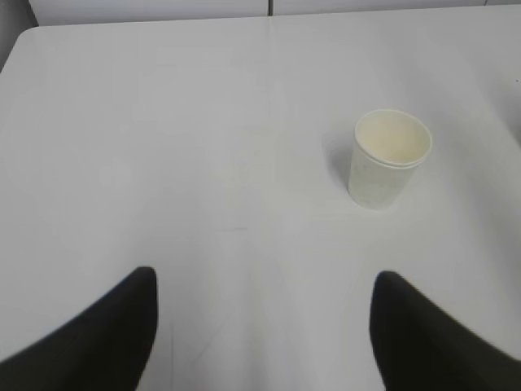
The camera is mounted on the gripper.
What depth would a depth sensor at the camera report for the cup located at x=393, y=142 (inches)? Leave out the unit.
15
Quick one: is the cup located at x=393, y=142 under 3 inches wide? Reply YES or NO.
YES
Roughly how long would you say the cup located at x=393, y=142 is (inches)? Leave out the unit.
4
